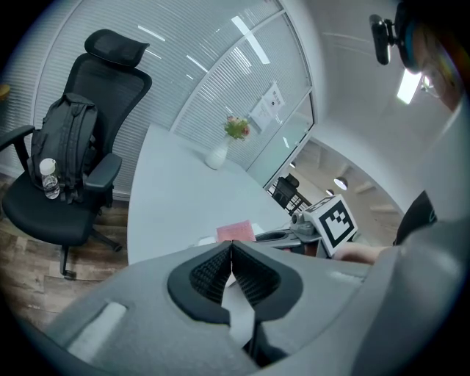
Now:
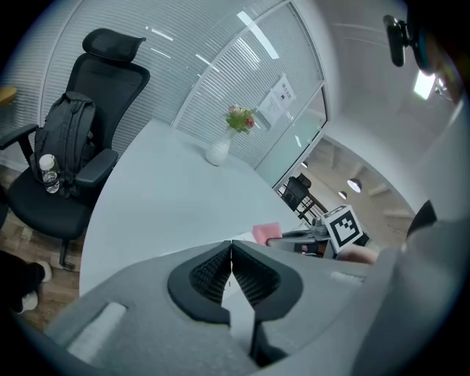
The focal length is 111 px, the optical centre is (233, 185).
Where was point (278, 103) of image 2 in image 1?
[269, 109]
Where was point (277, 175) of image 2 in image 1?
[267, 176]
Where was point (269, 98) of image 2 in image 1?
[261, 105]
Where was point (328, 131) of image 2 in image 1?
[315, 134]
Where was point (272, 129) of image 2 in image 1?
[262, 133]
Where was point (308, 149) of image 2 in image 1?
[295, 150]
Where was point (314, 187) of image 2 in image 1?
[302, 186]
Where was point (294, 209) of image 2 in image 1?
[284, 208]
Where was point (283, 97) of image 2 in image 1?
[273, 103]
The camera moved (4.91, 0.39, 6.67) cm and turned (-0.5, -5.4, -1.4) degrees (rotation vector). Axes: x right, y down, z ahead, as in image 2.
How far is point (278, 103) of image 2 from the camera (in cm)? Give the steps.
Match in image 1: (269, 109)
Lens distortion: too large to triangulate
Depth by eye ≈ 101.3 cm
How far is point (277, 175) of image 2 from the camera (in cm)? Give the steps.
Match in image 1: (267, 176)
Lens distortion: small
Without the rotation = (267, 176) rotated by (0.5, 5.4, 1.4) degrees = (279, 176)
Disparity in x = 279 - 277 = 2 px, too small to triangulate
Depth by eye ≈ 207.8 cm
